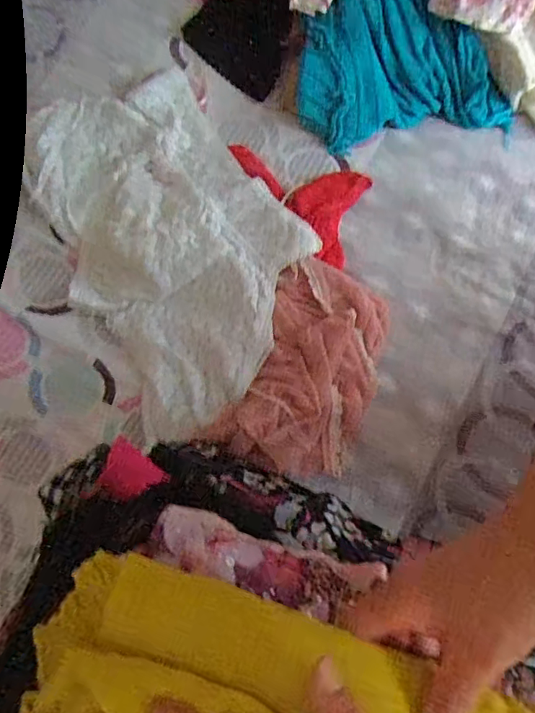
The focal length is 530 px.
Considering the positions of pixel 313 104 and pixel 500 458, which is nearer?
pixel 500 458

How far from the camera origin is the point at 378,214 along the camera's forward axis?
652 millimetres

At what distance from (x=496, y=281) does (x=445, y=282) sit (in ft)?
0.19

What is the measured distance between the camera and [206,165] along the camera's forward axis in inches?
27.00

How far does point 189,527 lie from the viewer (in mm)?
337

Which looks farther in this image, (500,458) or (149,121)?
(149,121)

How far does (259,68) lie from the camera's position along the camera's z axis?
2.291 ft

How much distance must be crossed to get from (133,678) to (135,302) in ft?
1.41

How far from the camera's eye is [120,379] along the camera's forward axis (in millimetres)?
611

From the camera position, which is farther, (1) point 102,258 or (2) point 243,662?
(1) point 102,258

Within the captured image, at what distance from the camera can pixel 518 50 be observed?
62.1cm

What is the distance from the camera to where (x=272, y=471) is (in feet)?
1.85

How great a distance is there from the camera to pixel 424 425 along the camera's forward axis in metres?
0.59

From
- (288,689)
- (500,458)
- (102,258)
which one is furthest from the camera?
(102,258)

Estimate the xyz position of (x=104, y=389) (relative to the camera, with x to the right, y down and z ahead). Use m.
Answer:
(-0.189, 0.038, 0.611)

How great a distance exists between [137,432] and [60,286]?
210 millimetres

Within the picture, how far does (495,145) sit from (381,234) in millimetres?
188

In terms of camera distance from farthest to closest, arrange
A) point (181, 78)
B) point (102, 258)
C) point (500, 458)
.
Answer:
point (181, 78)
point (102, 258)
point (500, 458)

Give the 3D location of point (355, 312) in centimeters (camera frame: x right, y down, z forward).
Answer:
(10.0, -5.0, 60.2)

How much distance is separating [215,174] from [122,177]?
11.8 cm

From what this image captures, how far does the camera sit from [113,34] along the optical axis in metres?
0.77

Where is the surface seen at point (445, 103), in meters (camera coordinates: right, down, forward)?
(0.228, -0.323, 0.675)

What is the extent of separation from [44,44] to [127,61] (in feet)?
0.41
